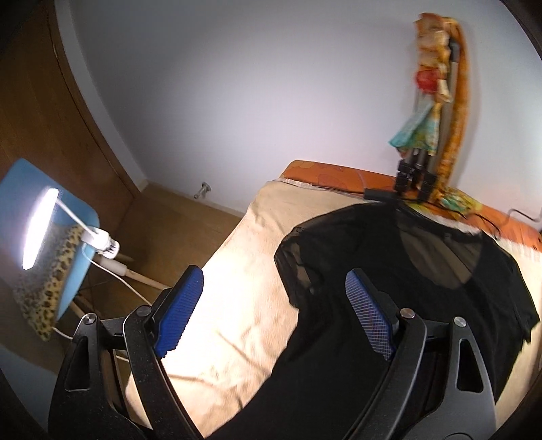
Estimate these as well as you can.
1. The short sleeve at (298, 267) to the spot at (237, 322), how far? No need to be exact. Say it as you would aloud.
Eleven centimetres
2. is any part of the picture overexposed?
yes, the glowing lamp on the left
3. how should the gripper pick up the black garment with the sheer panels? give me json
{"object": "black garment", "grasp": "pinch a folded bit of the solid fabric", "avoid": "pulling on the sheer panels", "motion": "lift slowly"}
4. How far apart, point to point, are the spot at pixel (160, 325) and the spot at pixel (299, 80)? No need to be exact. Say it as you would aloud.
Forty-one centimetres
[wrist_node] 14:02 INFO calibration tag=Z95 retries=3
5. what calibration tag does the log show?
Z95
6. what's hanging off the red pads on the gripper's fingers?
nothing, and the pads are blue
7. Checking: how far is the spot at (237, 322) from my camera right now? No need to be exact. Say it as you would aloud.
Twenty-five centimetres
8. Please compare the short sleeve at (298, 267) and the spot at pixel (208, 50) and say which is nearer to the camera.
The short sleeve at (298, 267)
